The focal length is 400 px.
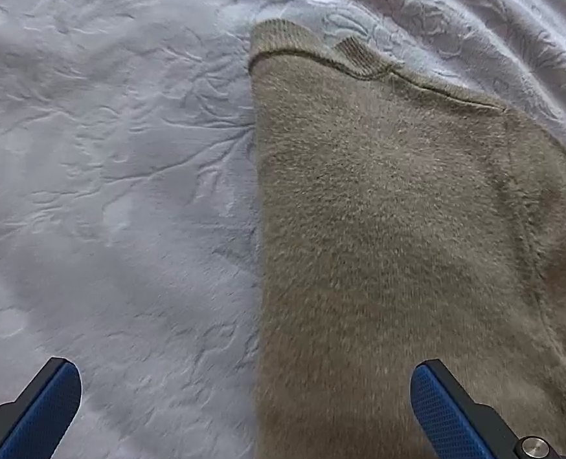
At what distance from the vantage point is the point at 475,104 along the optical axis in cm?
22.0

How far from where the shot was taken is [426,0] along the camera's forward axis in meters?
0.263

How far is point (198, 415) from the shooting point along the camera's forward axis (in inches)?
7.89

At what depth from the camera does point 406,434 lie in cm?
16.4

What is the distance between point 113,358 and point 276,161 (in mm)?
140

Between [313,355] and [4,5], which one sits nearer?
[313,355]

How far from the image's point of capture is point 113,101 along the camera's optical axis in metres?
0.236

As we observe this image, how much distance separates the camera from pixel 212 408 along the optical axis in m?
0.202

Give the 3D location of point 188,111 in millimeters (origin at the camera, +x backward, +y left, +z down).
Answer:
(-240, 58, -75)

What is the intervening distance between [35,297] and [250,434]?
0.151m

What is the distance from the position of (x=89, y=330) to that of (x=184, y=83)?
0.546ft

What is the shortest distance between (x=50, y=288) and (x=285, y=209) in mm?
147

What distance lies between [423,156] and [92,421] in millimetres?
238

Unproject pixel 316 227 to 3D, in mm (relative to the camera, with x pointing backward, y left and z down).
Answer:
(-180, -15, -1)

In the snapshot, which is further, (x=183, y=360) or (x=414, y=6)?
(x=414, y=6)

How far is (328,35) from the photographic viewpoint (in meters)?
0.258

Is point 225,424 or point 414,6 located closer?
point 225,424

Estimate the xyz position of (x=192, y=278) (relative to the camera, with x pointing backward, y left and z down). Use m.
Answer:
(-0.219, 0.050, 0.028)

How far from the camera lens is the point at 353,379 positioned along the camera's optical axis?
6.54 inches

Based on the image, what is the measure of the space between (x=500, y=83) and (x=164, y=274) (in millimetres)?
280

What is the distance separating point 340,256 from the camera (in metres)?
0.178
